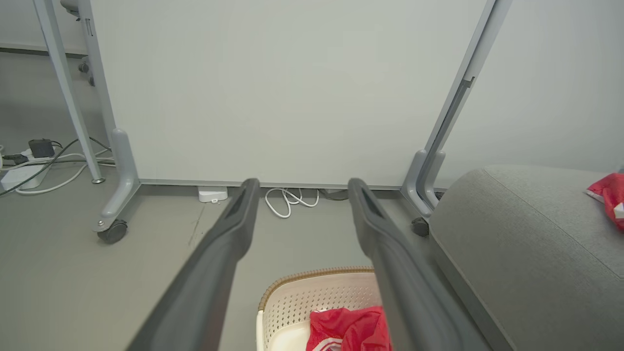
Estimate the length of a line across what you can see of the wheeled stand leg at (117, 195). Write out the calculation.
Physical size ≈ 27.9 cm
Edge pixels: (108, 243), (129, 141)
Apparent size = √((129 − 108)² + (243 − 141)²) = 104 px
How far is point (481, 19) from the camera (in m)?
0.631
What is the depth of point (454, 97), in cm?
75.3
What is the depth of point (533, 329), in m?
0.378
